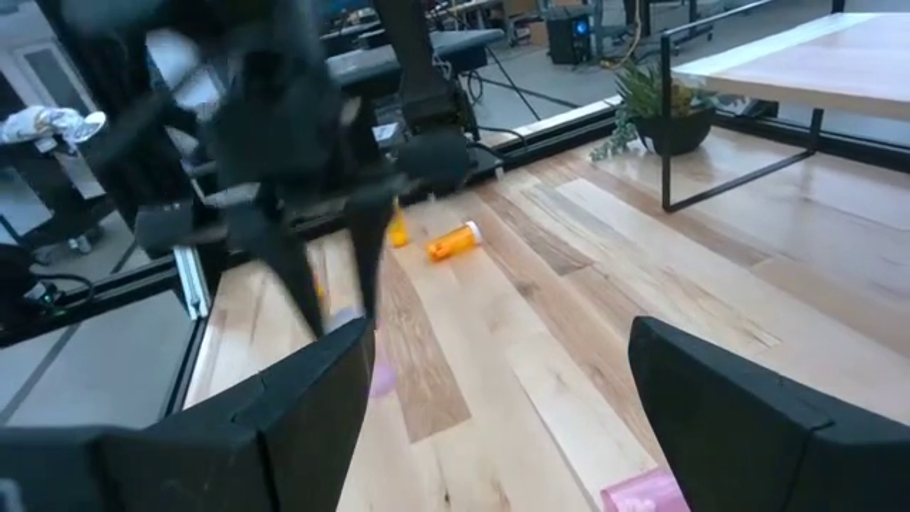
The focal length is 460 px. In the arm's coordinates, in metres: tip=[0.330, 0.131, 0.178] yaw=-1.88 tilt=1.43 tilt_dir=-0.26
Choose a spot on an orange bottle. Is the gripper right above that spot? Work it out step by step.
Orange bottle: at (462, 239)
Spot straight below the gripper: below the image
Gap right in the image ≈ -0.059 m
Gap up in the image ≈ 0.383 m
Image right, in the arm's axes = (cos(yaw), sin(yaw)) = (cos(-1.88), sin(-1.88)) = (-0.304, -0.953)
Image up, in the arm's axes = (-sin(yaw), cos(yaw)) = (0.953, -0.304)
Move = gap right · image right + gap up · image up = -0.059 · (-0.304, -0.953) + 0.383 · (0.953, -0.304) = (0.383, -0.060) m
New position = tip + move = (0.330, 0.131) + (0.383, -0.060) = (0.713, 0.071) m
Length of the move = √(0.383² + (-0.060)²) = 0.388 m
Lined up (within 0.02 m)? 0.388 ≥ 0.02, so no
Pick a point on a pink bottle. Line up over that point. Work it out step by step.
Pink bottle: at (649, 492)
Spot straight below the gripper: below the image
Gap right in the image ≈ 0.041 m
Gap up in the image ≈ 0.071 m
Image right, in the arm's axes = (cos(yaw), sin(yaw)) = (cos(-1.88), sin(-1.88)) = (-0.304, -0.953)
Image up, in the arm's axes = (-sin(yaw), cos(yaw)) = (0.953, -0.304)
Move = gap right · image right + gap up · image up = 0.041 · (-0.304, -0.953) + 0.071 · (0.953, -0.304) = (0.055, -0.061) m
New position = tip + move = (0.330, 0.131) + (0.055, -0.061) = (0.385, 0.070) m
Length of the move = √(0.055² + (-0.061)²) = 0.082 m
Already lined up (within 0.02 m)? 0.082 ≥ 0.02, so no
